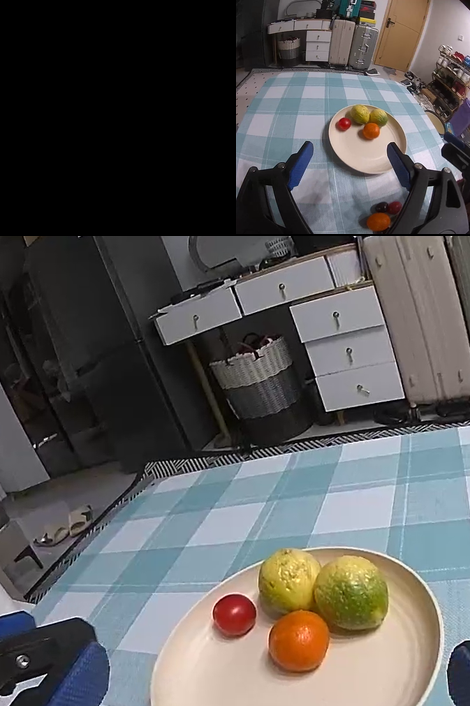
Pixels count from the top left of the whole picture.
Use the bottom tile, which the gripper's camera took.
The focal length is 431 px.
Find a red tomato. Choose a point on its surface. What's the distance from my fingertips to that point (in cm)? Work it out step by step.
Where the fingertips would meet: at (282, 648), depth ≈ 12.9 cm
Red tomato: at (235, 615), depth ≈ 34.0 cm
Ahead = object depth - fingertip depth = 34.0 - 12.9 = 21.1 cm
Right of the fingertips ≈ -3.6 cm
Down from the fingertips ≈ 3.3 cm
Total distance = √(ahead² + right² + down²) = √(21.1² + (-3.6)² + 3.3²) = 21.7 cm
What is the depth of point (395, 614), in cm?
30.6
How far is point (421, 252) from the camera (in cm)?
129.3
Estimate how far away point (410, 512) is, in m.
0.416
